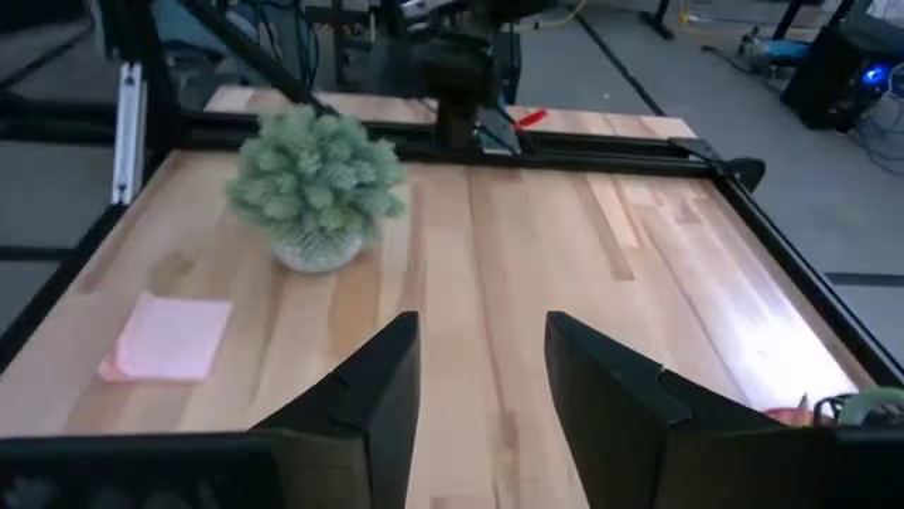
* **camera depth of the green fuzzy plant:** 37cm
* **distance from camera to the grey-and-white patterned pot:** 40cm
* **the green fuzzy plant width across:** 13cm
